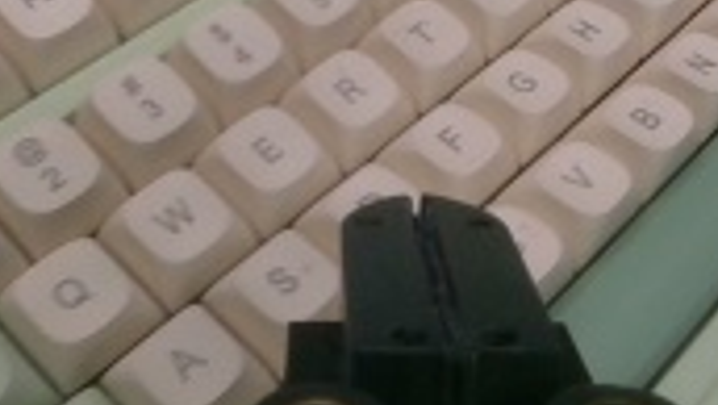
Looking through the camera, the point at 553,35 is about 16.6cm away.
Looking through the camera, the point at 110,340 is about 12.6cm away.
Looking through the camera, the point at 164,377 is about 12.1cm away.
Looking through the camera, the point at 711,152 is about 15.9cm away.
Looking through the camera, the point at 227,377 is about 12.2cm away.
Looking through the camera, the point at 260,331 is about 12.7cm away.
